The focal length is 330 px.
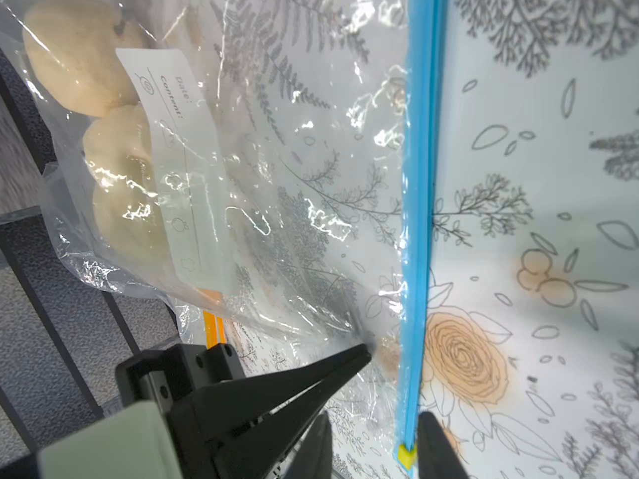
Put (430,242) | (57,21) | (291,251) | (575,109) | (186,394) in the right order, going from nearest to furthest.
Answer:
(575,109)
(430,242)
(186,394)
(291,251)
(57,21)

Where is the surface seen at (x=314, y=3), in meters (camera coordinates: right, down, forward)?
(-0.001, -0.081, 0.125)

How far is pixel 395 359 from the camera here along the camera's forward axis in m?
0.16

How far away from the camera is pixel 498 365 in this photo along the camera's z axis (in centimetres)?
11.2

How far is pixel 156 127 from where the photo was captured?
231 millimetres

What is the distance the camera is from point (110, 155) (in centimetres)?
25.7

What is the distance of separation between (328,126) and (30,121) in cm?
75.3

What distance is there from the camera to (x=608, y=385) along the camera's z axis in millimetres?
83

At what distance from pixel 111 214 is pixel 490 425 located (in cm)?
28.9

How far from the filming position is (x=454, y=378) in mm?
134

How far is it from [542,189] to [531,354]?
0.171ft

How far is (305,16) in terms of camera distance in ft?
0.43

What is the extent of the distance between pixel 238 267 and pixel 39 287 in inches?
22.06

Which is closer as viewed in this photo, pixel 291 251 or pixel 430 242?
pixel 430 242

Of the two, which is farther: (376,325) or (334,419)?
(334,419)

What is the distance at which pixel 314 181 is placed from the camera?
0.17 meters

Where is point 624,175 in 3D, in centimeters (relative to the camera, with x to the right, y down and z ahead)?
(6.8, -1.3, 6.5)

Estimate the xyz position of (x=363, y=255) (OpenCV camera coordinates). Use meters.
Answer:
(0.022, 0.007, 0.155)

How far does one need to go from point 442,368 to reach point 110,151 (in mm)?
252

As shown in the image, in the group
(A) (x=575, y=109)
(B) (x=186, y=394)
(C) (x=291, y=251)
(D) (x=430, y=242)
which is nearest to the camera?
(A) (x=575, y=109)

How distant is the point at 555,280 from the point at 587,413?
0.04 metres

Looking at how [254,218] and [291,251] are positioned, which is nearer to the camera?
[291,251]

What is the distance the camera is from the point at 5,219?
65.7 centimetres
